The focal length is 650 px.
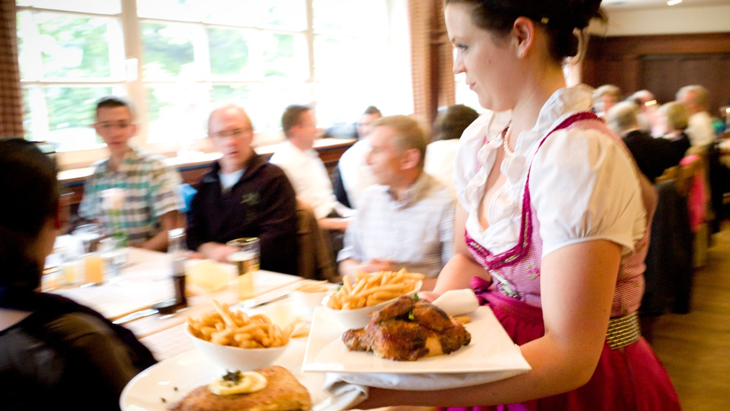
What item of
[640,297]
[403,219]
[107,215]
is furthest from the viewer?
[107,215]

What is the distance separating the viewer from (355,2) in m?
6.64

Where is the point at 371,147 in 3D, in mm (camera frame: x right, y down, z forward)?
(26, -231, 2613)

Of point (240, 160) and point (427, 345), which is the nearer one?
point (427, 345)

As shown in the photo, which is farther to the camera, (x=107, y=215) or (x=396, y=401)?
(x=107, y=215)

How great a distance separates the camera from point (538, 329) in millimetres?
949

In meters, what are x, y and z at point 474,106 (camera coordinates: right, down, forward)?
(1.38, -1.24, 8.20)

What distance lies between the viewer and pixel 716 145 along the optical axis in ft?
21.2

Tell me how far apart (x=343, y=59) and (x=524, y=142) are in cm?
575

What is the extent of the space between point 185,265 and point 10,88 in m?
2.26

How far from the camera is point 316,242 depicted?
3207mm

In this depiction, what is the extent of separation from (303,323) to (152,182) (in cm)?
183

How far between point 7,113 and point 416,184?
7.89ft

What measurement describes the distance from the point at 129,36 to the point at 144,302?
3.04m

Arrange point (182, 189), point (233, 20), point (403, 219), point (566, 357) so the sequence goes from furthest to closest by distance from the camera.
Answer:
point (233, 20) → point (182, 189) → point (403, 219) → point (566, 357)

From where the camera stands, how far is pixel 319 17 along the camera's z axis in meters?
6.18

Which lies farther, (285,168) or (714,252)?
(714,252)

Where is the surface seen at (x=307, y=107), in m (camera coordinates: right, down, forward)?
(-0.38, -0.65, 4.43)

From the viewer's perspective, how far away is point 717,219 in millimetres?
5823

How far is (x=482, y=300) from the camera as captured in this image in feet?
3.48

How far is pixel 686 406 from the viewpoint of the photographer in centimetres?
284

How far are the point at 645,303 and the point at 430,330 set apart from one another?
10.5 ft

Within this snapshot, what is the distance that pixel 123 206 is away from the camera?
3.19 metres
